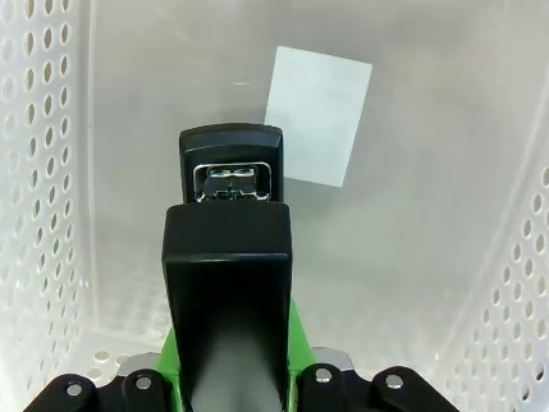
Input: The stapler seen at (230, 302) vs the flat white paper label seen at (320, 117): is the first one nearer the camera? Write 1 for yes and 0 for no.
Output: 1
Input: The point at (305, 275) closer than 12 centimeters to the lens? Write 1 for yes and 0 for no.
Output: 0
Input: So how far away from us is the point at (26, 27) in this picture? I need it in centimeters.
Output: 12.1 centimeters.
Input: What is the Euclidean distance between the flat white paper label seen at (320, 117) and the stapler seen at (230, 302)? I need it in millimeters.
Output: 97 millimeters.
